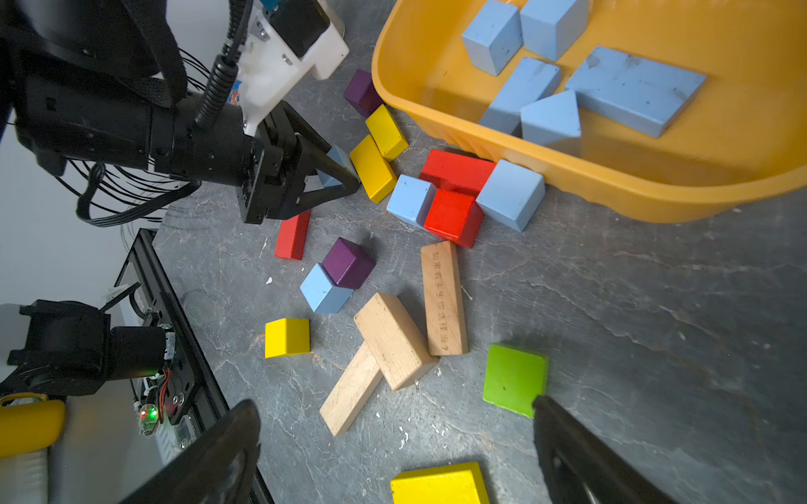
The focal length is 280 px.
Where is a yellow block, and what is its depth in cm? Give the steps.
Pixel: (441, 485)
Edges: (390, 483), (483, 483)
Apparent size = 483 - 390 = 93 px
Actual size: about 6.2 cm
Depth = focal length * actual size / apparent size = 280 * 6.2 / 93 = 18.7 cm
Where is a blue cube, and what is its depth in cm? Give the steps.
Pixel: (514, 191)
Edges: (488, 179), (536, 208)
Apparent size = sqrt((536 - 488)^2 + (208 - 179)^2) = 56 px
Actual size: about 3.5 cm
Depth = focal length * actual size / apparent size = 280 * 3.5 / 56 = 17.5 cm
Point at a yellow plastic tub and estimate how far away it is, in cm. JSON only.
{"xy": [729, 154], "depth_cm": 14.7}
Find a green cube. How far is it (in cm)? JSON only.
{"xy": [517, 368], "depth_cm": 15.4}
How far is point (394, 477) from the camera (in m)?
0.206
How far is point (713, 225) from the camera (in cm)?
14.7
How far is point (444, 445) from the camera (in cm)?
19.4
